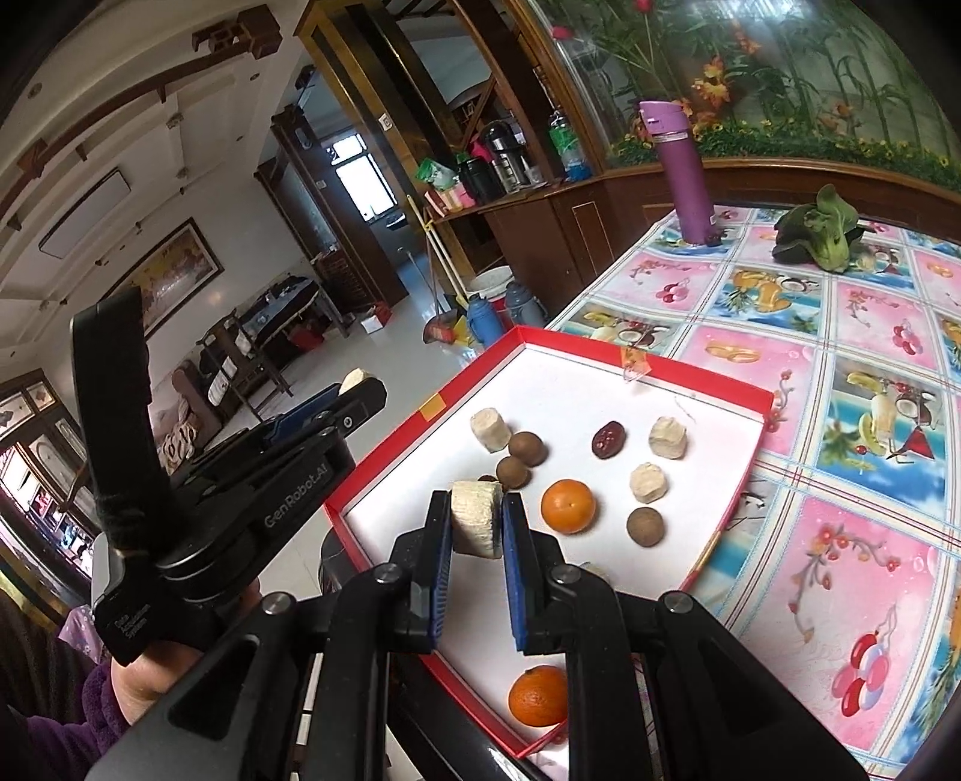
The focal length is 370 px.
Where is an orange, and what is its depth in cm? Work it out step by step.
Location: (569, 505)
Edge pixels: (540, 506), (595, 506)
Apparent size = 595 - 540 = 55 px
Physical size ≈ 3.2 cm
Distance from the camera = focal length * physical size / apparent size = 370 * 3.2 / 55 = 21.5 cm
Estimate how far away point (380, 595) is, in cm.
7.0
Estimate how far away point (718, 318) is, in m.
0.301
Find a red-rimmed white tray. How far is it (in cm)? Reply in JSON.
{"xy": [555, 386], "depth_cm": 32.1}
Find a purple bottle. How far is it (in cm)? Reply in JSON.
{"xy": [665, 120], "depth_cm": 32.4}
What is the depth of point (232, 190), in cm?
340.9
